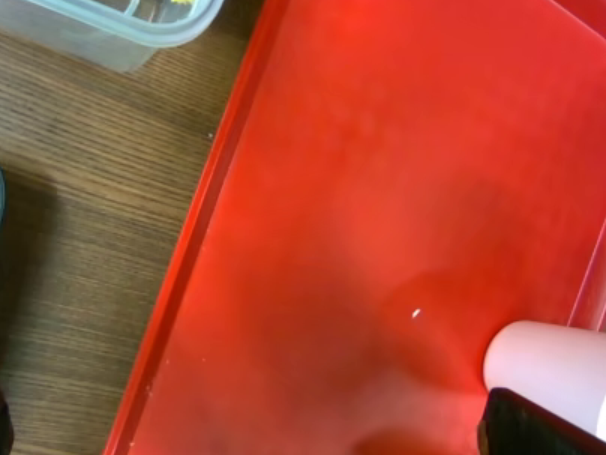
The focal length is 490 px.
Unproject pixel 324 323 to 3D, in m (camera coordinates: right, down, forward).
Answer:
(0.012, 0.054, 0.276)

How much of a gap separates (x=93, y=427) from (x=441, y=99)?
261mm

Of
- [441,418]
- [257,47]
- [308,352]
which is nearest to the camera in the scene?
[257,47]

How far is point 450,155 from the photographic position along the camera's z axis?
302 mm

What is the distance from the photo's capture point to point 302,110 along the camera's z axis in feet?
0.848

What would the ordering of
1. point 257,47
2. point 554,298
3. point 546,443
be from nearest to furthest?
point 546,443 → point 257,47 → point 554,298

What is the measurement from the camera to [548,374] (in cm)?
28.2

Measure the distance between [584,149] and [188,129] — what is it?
0.270 meters

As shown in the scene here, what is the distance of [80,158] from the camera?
8.49 inches

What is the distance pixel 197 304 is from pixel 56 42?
135mm

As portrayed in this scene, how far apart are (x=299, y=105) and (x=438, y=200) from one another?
0.105 meters

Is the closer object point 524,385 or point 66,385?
point 66,385

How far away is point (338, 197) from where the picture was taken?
272 millimetres

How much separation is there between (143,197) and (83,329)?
7.0 centimetres

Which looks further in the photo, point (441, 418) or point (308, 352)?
point (441, 418)

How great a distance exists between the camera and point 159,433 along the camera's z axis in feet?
0.787

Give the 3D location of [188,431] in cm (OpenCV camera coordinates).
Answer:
(-6.0, 10.7, 24.6)

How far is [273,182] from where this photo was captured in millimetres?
255

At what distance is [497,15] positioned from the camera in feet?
1.009

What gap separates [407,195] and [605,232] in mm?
169

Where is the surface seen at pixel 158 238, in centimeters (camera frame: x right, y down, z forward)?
(-7.2, 0.5, 23.4)

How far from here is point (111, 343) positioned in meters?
0.228

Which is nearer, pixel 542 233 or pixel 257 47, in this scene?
pixel 257 47
